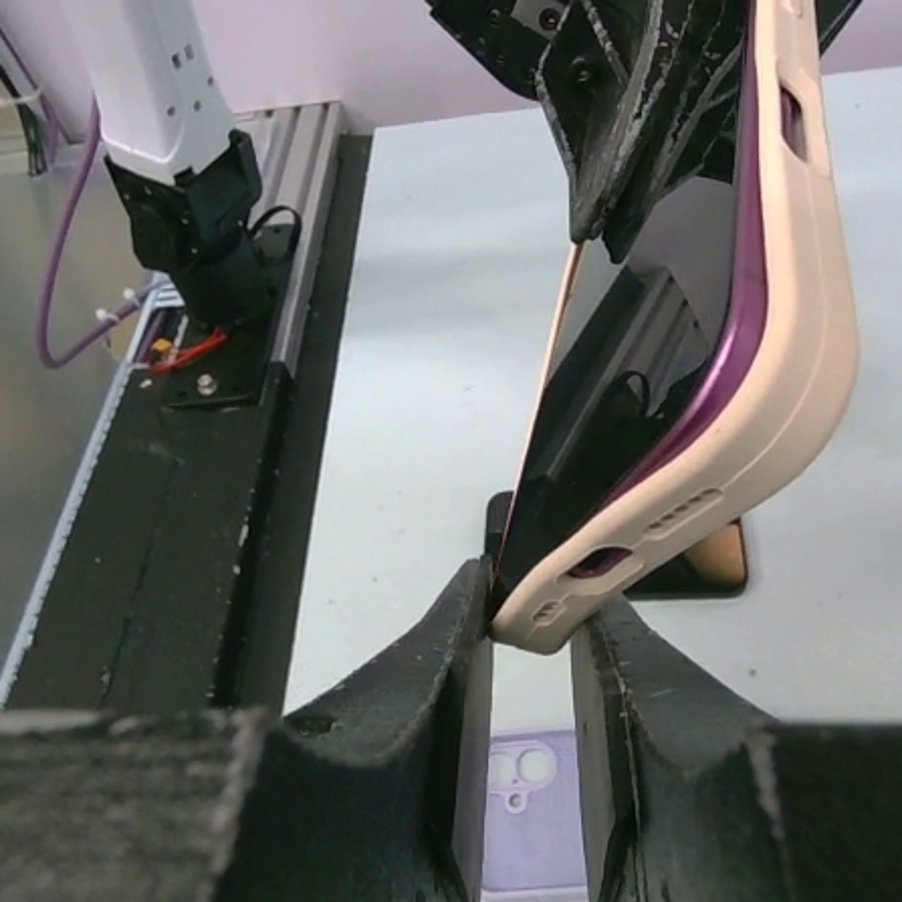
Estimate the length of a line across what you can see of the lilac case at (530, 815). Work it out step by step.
Actual span ≈ 7.5 cm
Edge pixels: (527, 732), (535, 900)
Apparent span = sqrt((535 - 527)^2 + (900 - 732)^2) = 168 px
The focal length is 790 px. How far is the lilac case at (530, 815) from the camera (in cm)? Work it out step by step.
Distance from the camera = focal length * actual span / apparent span = 790 * 7.5 / 168 = 35.3 cm
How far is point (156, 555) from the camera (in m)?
0.479
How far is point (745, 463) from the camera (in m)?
0.083
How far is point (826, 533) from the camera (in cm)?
44.6
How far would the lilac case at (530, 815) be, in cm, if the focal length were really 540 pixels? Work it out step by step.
Distance from the camera = focal length * actual span / apparent span = 540 * 7.5 / 168 = 24.1 cm
